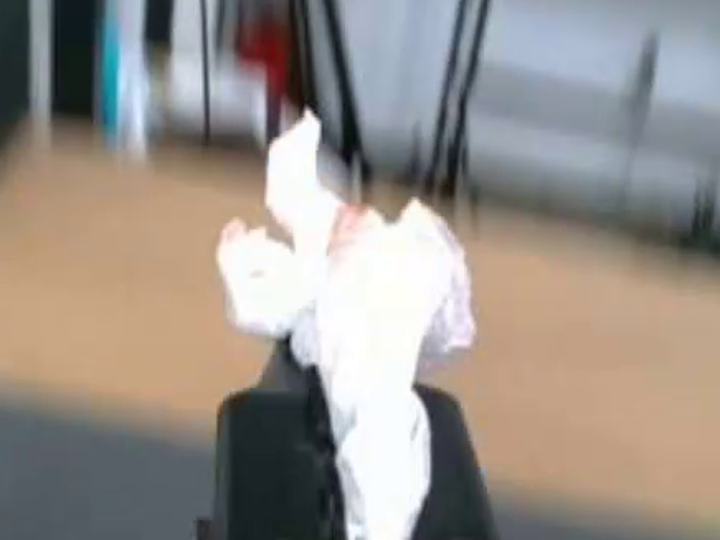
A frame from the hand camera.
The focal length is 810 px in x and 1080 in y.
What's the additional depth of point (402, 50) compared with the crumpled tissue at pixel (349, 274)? Looks like 2.83 m.
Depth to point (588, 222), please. I'd say 2.95 m.
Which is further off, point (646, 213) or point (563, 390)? Farther: point (646, 213)
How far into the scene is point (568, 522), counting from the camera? Depth: 0.38 m.
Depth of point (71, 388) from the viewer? Depth: 0.36 m.
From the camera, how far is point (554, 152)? It's 3.10 m away.
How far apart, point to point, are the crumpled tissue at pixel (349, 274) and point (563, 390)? Roughly 0.35 m in a straight line.
